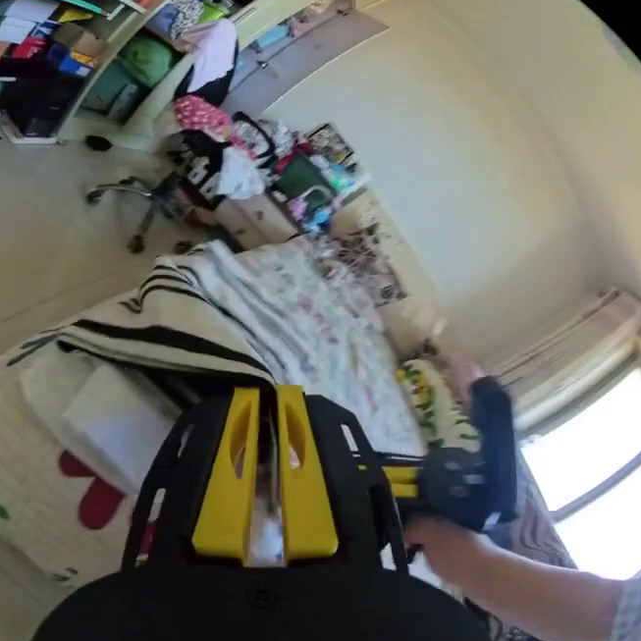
<question>How far into the scene is point (x=311, y=218), counting from the camera? A rough figure will do.</question>
<answer>Approx. 216 cm.</answer>
<question>Is the camera more than 300 cm away from point (x=429, y=445)? Yes or no?</question>
<answer>No.</answer>
<question>Distance, point (x=391, y=168) to point (x=486, y=200)? A rough figure will do.</question>
<answer>Approx. 95 cm.</answer>
<question>point (x=303, y=190) further from lens than point (x=412, y=262)
Yes or no?</question>
<answer>No.</answer>
<question>How far is point (x=375, y=240) from where the picture was taken? A rough figure will do.</question>
<answer>Approx. 232 cm.</answer>
<question>At what distance from the camera does point (x=391, y=168) appear? A rough figure will do.</question>
<answer>Approx. 236 cm.</answer>
